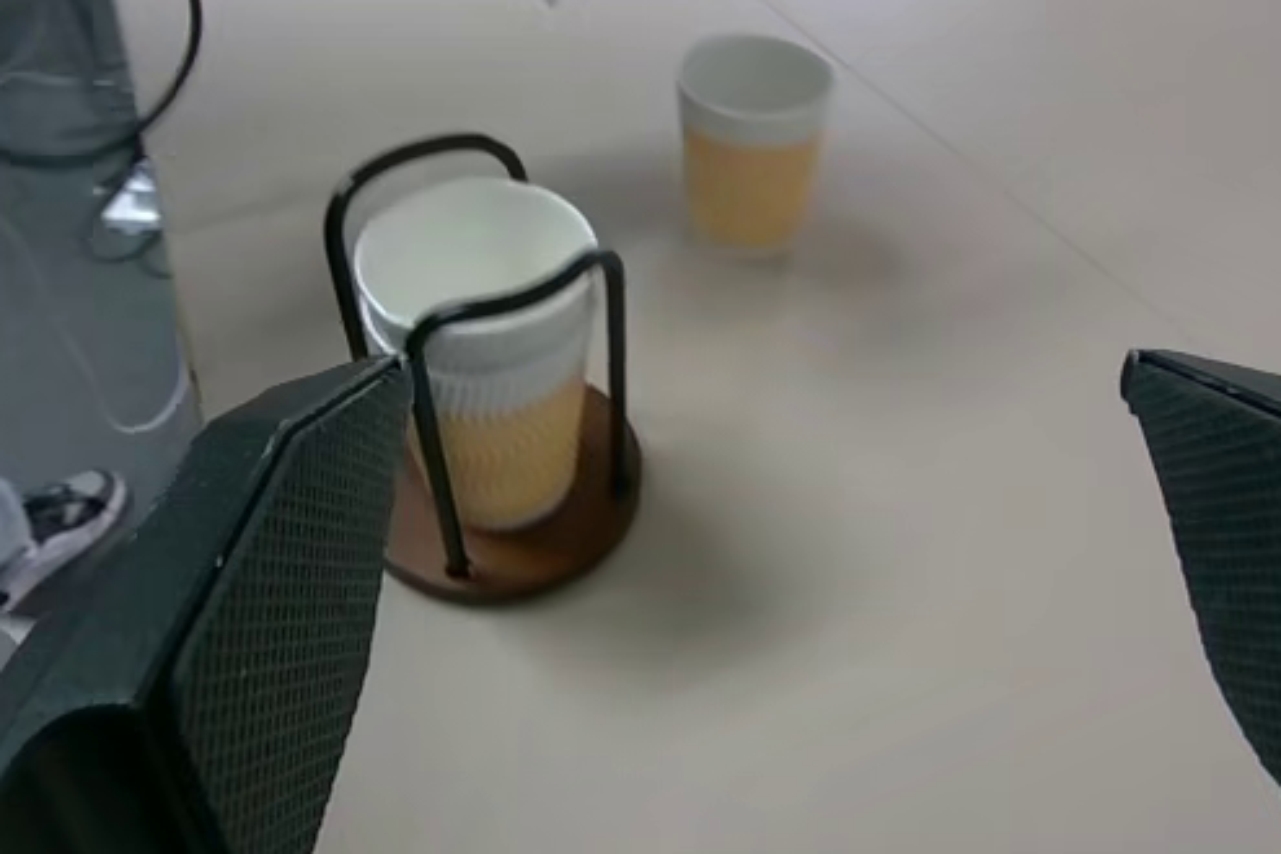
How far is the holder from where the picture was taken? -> about 33.9cm
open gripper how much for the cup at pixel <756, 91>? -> about 5.7cm
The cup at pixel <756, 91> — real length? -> about 9.5cm
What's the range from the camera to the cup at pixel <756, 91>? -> about 45.9cm
